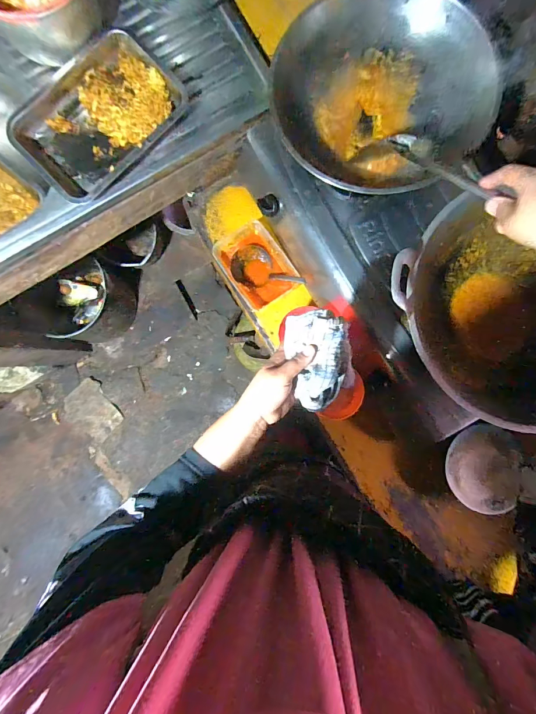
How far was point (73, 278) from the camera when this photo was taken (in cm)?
128.3

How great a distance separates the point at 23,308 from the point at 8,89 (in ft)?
2.26

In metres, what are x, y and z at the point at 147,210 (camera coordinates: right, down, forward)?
(-0.280, -0.340, 0.756)

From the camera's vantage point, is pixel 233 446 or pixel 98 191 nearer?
pixel 233 446

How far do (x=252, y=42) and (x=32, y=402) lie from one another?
1.41 meters

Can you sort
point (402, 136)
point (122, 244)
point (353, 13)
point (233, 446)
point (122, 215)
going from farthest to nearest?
point (122, 244)
point (122, 215)
point (353, 13)
point (402, 136)
point (233, 446)

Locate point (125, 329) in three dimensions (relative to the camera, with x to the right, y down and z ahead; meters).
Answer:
(-0.612, -0.116, 1.403)

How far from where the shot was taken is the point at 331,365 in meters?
0.40

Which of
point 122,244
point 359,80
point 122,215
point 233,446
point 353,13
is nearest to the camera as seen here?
point 233,446

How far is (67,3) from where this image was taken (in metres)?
0.51

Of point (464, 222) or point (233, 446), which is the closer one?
point (233, 446)

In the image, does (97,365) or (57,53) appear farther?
(97,365)

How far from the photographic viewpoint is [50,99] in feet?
1.98

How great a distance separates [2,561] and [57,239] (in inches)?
50.31

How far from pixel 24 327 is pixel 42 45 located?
86.0 centimetres

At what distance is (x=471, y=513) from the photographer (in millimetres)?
616

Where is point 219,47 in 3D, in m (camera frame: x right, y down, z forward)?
(-0.095, -0.610, 0.643)

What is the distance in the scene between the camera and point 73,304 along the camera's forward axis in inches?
51.22

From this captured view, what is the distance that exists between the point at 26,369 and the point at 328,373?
134.9 centimetres

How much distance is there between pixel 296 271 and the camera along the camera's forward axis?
2.190ft

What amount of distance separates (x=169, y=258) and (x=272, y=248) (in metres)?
0.85

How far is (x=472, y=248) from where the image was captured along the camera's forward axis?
1.784 feet

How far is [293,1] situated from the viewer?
67.9cm
